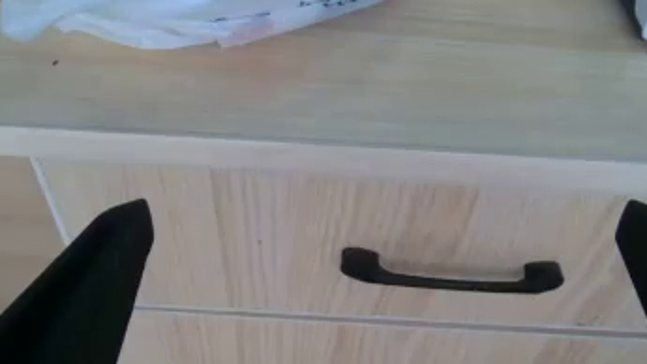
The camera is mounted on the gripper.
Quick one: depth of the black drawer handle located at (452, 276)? 36.3cm
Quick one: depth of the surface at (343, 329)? 40.6cm
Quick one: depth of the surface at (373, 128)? 30.8cm
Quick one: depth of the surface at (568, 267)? 35.5cm
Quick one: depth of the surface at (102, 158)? 30.2cm
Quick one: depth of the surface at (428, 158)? 30.0cm
